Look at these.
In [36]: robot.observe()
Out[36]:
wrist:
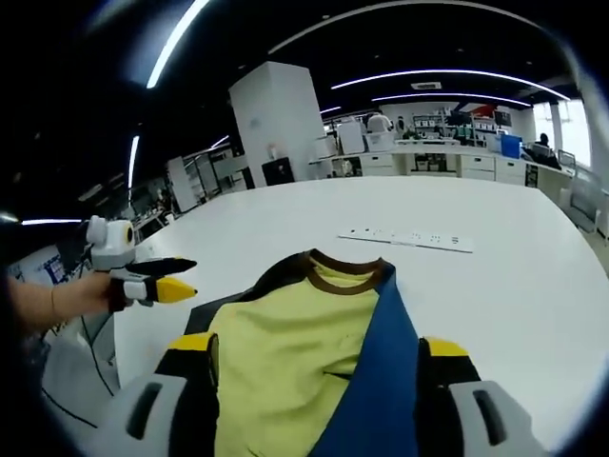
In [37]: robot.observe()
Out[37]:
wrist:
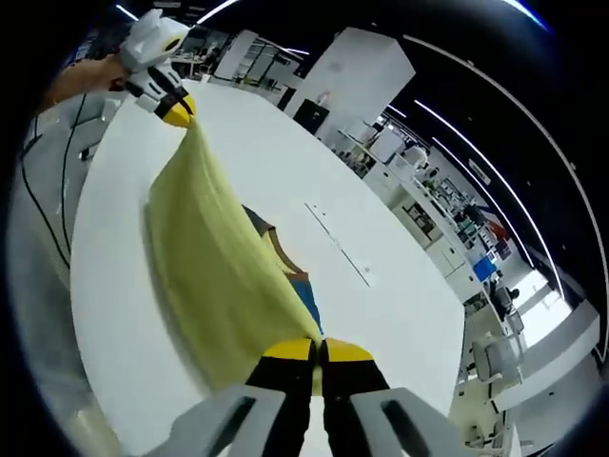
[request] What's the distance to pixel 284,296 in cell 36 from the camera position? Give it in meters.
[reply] 0.31 m
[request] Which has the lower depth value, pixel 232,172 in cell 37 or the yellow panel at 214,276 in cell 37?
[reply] The yellow panel at 214,276 in cell 37
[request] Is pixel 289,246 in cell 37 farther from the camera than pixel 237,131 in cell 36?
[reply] No
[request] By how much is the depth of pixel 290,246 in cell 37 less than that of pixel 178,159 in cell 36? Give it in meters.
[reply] 4.36 m
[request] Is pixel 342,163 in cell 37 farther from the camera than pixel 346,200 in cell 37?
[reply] Yes
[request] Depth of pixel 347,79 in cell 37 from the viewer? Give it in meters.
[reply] 2.03 m
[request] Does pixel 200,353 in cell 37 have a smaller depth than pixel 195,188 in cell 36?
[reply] Yes
